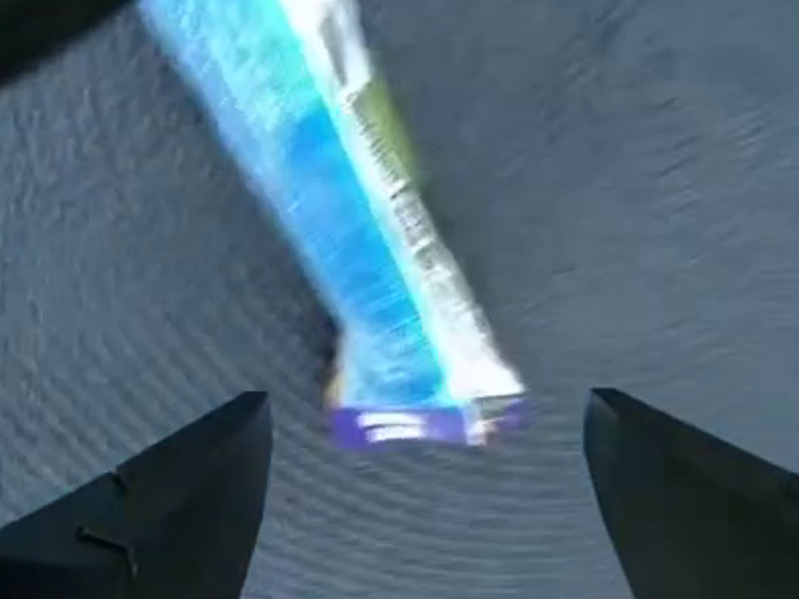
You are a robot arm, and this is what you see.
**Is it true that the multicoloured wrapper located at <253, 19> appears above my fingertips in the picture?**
Yes.

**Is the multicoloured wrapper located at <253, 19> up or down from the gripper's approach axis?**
Up.

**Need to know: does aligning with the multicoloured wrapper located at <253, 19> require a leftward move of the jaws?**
Yes.

